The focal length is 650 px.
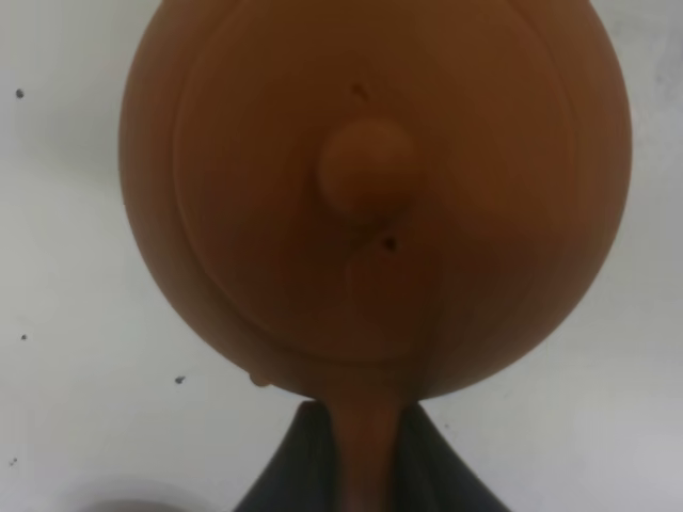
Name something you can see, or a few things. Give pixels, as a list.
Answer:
- teapot (374, 204)

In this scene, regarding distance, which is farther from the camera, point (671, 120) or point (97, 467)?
point (97, 467)

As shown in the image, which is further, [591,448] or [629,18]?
[591,448]

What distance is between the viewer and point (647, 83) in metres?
0.199

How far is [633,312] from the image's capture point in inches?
9.19

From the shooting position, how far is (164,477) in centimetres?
30.3

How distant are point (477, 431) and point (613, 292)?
0.270ft

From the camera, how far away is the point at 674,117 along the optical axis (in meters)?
0.203

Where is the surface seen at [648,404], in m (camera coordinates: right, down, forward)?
(0.118, 0.058, 0.251)

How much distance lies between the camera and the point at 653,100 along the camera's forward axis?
0.201 meters

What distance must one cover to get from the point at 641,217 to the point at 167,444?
0.718 feet

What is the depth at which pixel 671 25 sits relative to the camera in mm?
193

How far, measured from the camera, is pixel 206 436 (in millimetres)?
289

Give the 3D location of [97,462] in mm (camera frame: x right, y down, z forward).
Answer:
(-115, 99, 311)

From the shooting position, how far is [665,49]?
195 mm

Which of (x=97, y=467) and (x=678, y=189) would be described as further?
(x=97, y=467)

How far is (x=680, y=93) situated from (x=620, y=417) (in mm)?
127

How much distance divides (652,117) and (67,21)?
194mm
